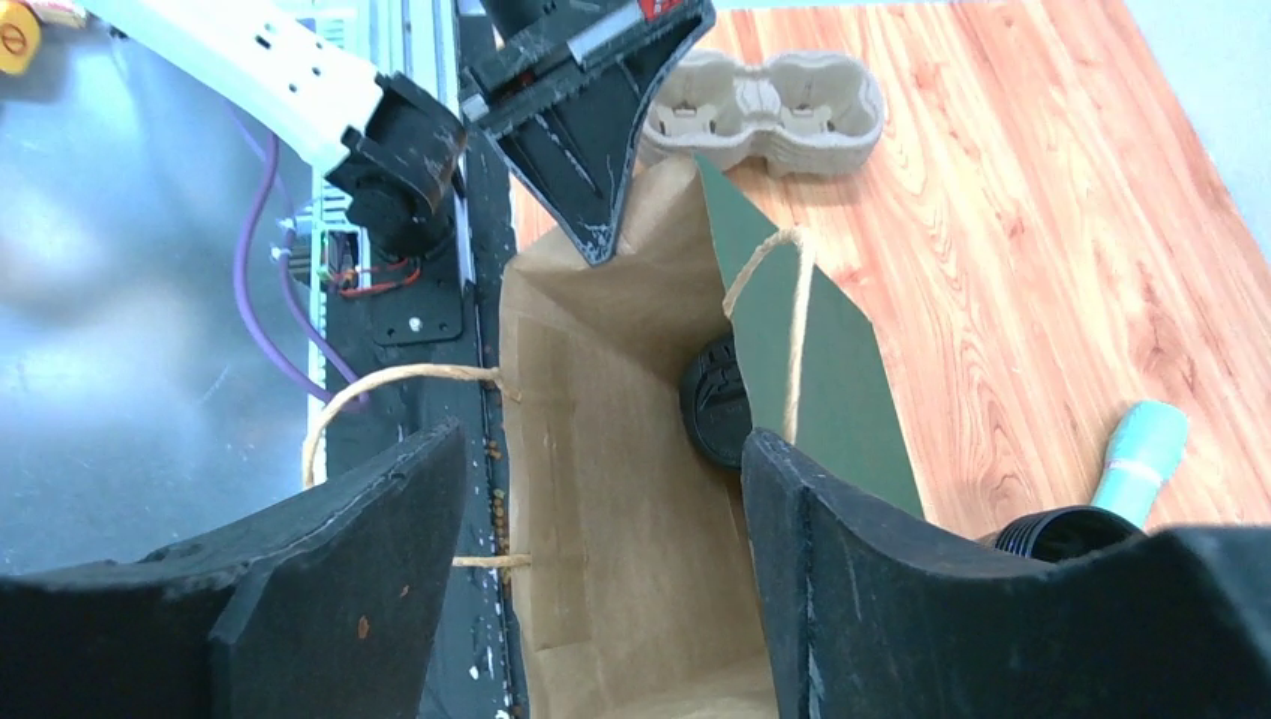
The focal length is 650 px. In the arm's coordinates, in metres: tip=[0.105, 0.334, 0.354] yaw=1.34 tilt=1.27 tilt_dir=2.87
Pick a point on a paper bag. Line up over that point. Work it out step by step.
Paper bag: pixel (633, 590)
Going straight down, the gripper lands at: (582, 530)
Offset right in the picture: about 0.028 m
Offset up in the picture: about -0.027 m
Picture right, in the arm's axes = (cos(yaw), sin(yaw)) = (cos(1.34), sin(1.34)) = (0.229, 0.973)
Picture up, in the arm's axes = (-sin(yaw), cos(yaw)) = (-0.973, 0.229)
Move = offset right * picture right + offset up * picture up = 0.028 * (0.229, 0.973) + (-0.027) * (-0.973, 0.229) = (0.033, 0.021) m
Goal = tip + move = (0.105, 0.334) + (0.033, 0.021) = (0.138, 0.355) m
Distance to move = sqrt(0.033^2 + 0.021^2) = 0.039 m
Lined up already (within 0.02 m)? 0.039 >= 0.02, so no
